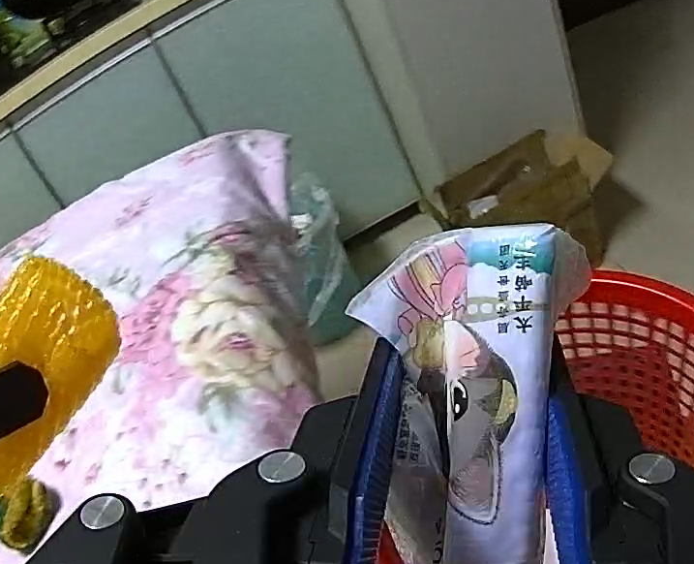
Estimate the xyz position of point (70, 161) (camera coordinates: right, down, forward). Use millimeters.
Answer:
(-607, -236, 1172)

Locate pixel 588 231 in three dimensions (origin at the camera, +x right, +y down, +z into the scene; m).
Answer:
(0.470, -0.095, 1.098)

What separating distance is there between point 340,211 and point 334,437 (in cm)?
135.9

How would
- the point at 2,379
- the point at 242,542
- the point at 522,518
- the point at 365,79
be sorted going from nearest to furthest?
the point at 242,542 → the point at 522,518 → the point at 2,379 → the point at 365,79

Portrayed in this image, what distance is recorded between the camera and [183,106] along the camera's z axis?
1.182 m

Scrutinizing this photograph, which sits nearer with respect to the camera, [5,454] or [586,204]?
[5,454]

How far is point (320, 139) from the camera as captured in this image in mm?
1316

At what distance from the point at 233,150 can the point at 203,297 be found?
0.241 metres

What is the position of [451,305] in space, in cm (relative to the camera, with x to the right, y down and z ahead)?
(1.8, 0.4, 10.4)

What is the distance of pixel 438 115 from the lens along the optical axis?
1056mm

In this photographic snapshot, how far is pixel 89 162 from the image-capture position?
3.894ft

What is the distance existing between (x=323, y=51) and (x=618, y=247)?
756mm

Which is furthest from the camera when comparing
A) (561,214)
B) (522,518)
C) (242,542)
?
(561,214)

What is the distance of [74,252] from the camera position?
0.552 metres

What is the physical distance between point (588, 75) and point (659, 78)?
9.49 inches

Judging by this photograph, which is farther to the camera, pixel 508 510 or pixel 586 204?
pixel 586 204

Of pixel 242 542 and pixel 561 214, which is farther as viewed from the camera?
pixel 561 214

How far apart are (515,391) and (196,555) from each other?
0.057 m

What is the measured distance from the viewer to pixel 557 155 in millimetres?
1106

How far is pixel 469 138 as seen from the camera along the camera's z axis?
1102mm

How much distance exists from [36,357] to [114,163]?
1147mm

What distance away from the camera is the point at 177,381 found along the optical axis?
1.153 ft

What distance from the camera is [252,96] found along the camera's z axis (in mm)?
1211
